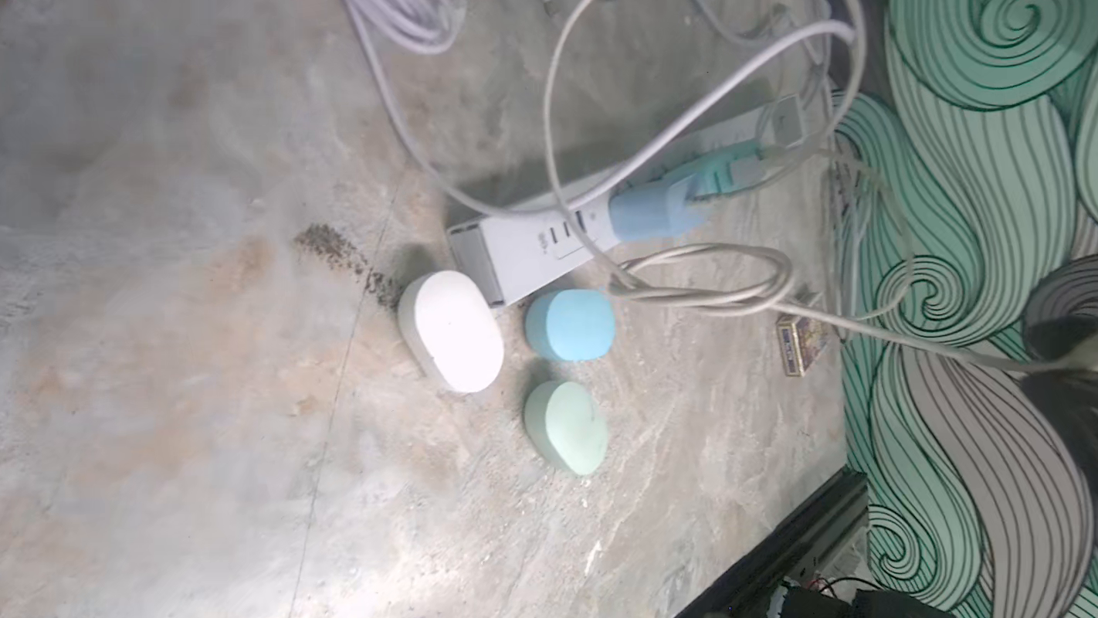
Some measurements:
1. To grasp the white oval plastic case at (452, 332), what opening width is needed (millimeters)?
44mm
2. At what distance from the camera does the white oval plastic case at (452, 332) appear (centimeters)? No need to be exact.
25cm
